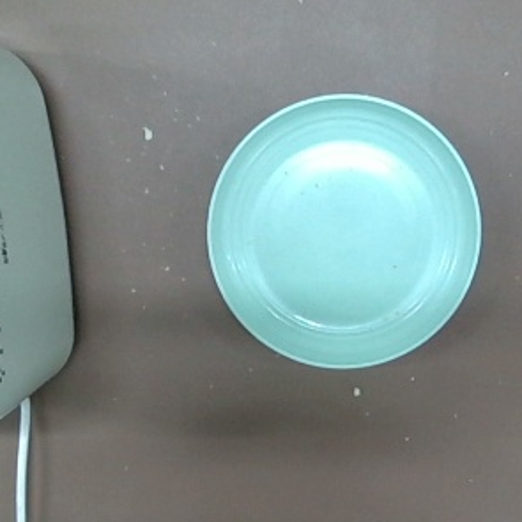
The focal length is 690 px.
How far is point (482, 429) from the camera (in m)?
0.56
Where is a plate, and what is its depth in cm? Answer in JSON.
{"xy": [345, 220], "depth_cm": 51.4}
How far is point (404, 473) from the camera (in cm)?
57.2
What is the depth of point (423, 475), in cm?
57.2
